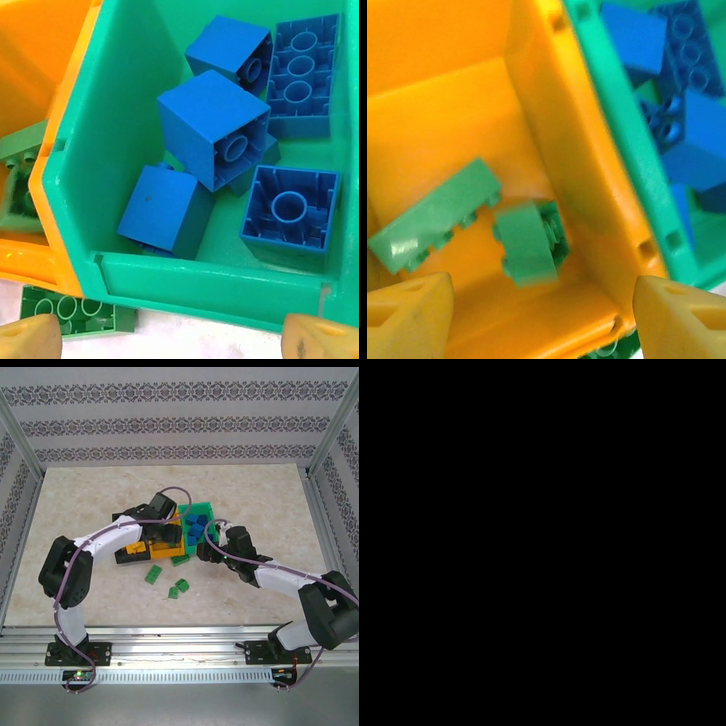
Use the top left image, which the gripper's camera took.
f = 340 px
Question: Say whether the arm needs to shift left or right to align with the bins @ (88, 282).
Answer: Going by the photo, left.

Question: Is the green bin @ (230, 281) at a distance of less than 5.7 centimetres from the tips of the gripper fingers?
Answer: Yes.

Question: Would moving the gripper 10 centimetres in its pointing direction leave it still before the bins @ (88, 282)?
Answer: No.

